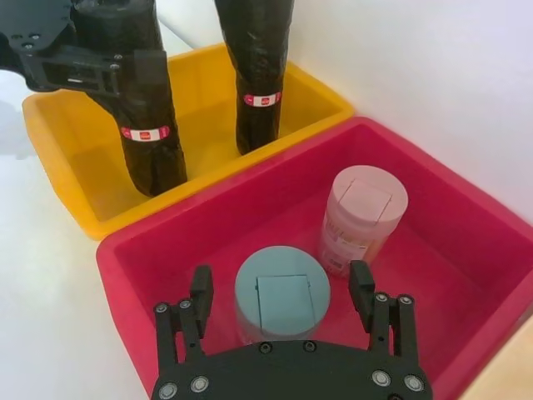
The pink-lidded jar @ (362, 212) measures 4.4cm across.
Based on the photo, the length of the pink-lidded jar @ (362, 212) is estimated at 8.5cm.
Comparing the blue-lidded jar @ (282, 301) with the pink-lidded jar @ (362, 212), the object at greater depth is the pink-lidded jar.
